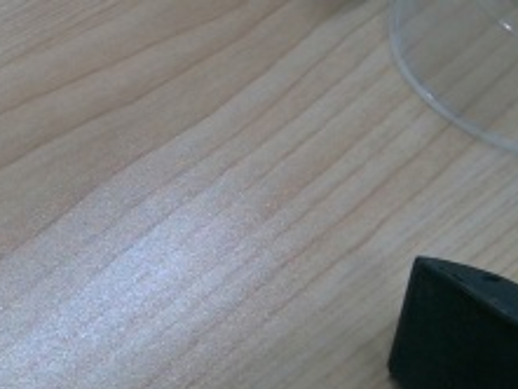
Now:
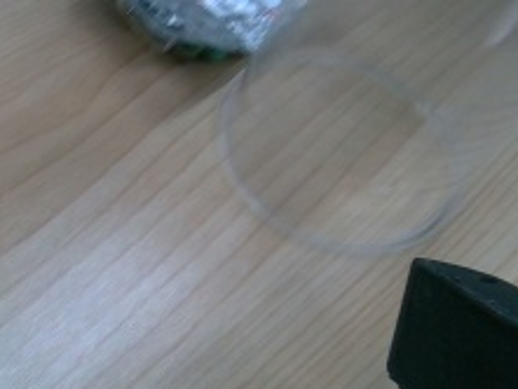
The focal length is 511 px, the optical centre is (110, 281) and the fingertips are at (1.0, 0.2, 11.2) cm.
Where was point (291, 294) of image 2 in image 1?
[485, 198]
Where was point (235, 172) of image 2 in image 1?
[412, 73]
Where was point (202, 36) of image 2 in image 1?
out of view
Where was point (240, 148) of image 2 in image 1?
[415, 50]
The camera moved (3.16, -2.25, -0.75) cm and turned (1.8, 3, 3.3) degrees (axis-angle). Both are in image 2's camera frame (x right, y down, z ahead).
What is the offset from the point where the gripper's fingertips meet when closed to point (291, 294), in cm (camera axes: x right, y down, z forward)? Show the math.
In image 1: (485, 198)
Lens distortion: small
Without the rotation = (485, 198) rotated by (-1.8, -3, -3.3) degrees = (439, 197)
Disparity in x = 439 - 291 = 148 px
Pixels from centre = 439 - 110 = 329 px
Depth = (focal length · move right - pixels from centre · move ahead) / disparity = (511 · 3.16 - 329 · (-0.75)) / 148 = (1614.76 - (-246.75)) / 148 = 1861.51 / 148 = 12.6 cm
Right of the camera = (x - centre x) · depth / focal length = (291 - 110) · 12.6 / 511 = 4.5 cm
Down from the camera = (y - centre y) · depth / focal length = (294 - 281) · 12.6 / 511 = 0.3 cm
From the fingertips = (right, down, depth) - fingertips = (4.5, 0.3, 12.6) - (1.0, 0.2, 11.2) = (3.5, 0.1, 1.4) cm
Between the fingers? maybe
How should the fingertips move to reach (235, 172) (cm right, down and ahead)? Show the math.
In image 1: (412, 73)
Lens distortion: small
Without the rotation = (412, 73) rotated by (-1.8, -3, -3.3) degrees = (362, 81)
Disparity in x = 362 - 235 = 127 px
Pixels from centre = 362 - 110 = 252 px
Depth = (focal length · move right - pixels from centre · move ahead) / disparity = (511 · 3.16 - 252 · (-0.75)) / 127 = (1614.76 - (-189)) / 127 = 1803.76 / 127 = 14.2 cm
Right of the camera = (x - centre x) · depth / focal length = (235 - 110) · 14.2 / 511 = 3.5 cm
Down from the camera = (y - centre y) · depth / focal length = (172 - 281) · 14.2 / 511 = -3.0 cm
From the fingertips = (right, down, depth) - fingertips = (3.5, -3.0, 14.2) - (1.0, 0.2, 11.2) = (2.5, -3.2, 3.0) cm
Between the fingers? no
